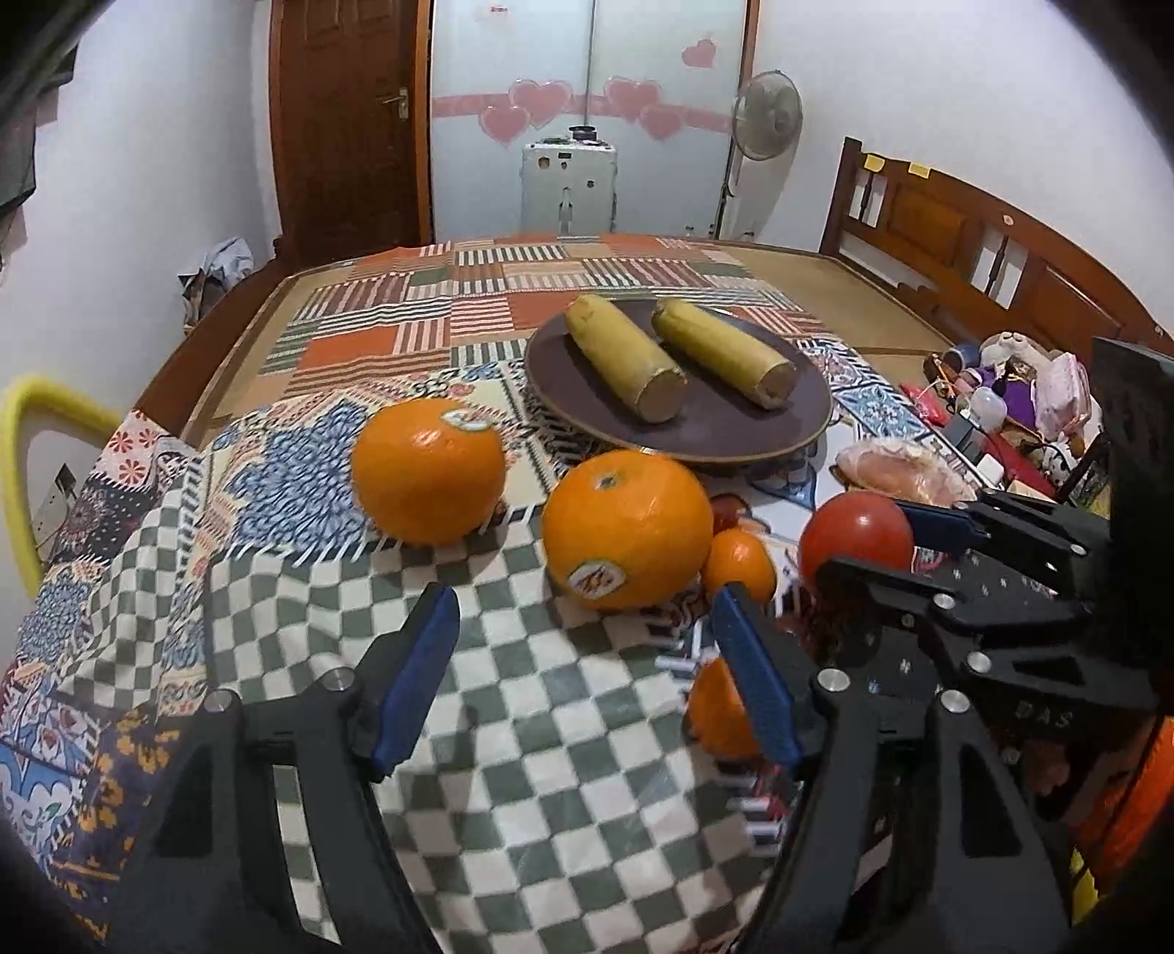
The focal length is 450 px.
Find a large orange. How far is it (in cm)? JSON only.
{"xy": [425, 461], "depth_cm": 15.8}
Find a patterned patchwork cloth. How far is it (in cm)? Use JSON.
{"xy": [552, 813], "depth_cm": 11.3}
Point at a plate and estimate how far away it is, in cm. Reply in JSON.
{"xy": [719, 425], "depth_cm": 25.2}
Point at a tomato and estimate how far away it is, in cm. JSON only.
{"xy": [862, 525], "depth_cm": 13.8}
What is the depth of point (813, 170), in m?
1.41
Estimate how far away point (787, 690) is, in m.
0.07
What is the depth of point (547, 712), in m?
0.14
